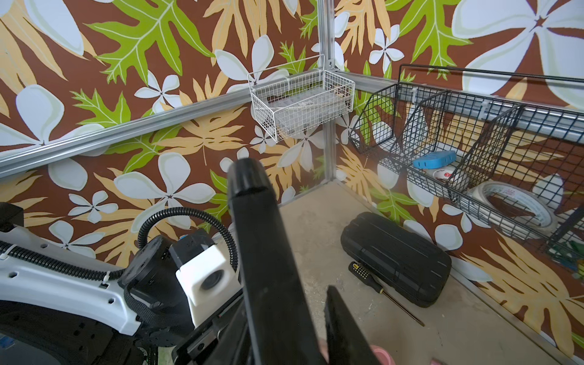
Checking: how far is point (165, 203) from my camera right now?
~0.639 meters.
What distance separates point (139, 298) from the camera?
~0.232 meters.
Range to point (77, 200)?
~0.524 meters.
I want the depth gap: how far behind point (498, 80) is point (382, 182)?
~0.338 meters.
